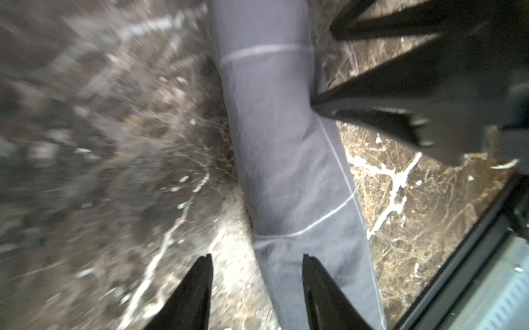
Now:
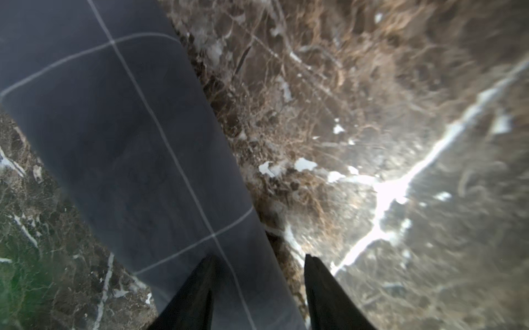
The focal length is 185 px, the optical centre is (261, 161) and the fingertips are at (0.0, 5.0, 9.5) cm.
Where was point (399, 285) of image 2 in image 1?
[399, 239]
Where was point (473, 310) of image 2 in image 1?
[428, 247]
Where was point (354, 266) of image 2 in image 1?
[379, 231]
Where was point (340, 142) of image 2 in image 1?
[378, 148]
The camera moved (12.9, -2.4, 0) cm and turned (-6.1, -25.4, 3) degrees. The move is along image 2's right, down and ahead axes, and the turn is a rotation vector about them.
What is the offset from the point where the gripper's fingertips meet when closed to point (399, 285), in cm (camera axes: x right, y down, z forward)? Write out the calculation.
In image 1: (399, 239)
Lens distortion: small
Corrected for the turn = (399, 239) rotated by (6.1, 25.4, -3) degrees = (601, 246)
Shift in x = 601 - 399 = 202 px
Pixels from centre = 601 - 261 = 340 px
Depth = (focal length * move right - pixels from centre * move ahead) / shift = (185 * 12.9 - 340 * 0) / 202 = (2386.5 - 0) / 202 = 2386.5 / 202 = 11.8 cm
Right of the camera ~ 8.8 cm
Down from the camera ~ 7.4 cm
From the fingertips = (right, down, depth) - fingertips = (8.8, 7.4, 11.8) - (0.0, 5.0, 9.5) = (8.8, 2.4, 2.3) cm
Is that point where the fingertips would close? no
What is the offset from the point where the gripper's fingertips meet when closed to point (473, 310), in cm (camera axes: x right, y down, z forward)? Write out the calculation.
In image 1: (428, 247)
Lens distortion: small
Corrected for the turn = (428, 247) rotated by (6.1, 25.4, -3) degrees = (688, 269)
Shift in x = 688 - 473 = 215 px
Pixels from centre = 688 - 261 = 427 px
Depth = (focal length * move right - pixels from centre * move ahead) / shift = (185 * 12.9 - 427 * 0) / 215 = (2386.5 - 0) / 215 = 2386.5 / 215 = 11.1 cm
Right of the camera ~ 12.8 cm
Down from the camera ~ 8.4 cm
From the fingertips = (right, down, depth) - fingertips = (12.8, 8.4, 11.1) - (0.0, 5.0, 9.5) = (12.8, 3.4, 1.6) cm
Is that point where the fingertips would close? no
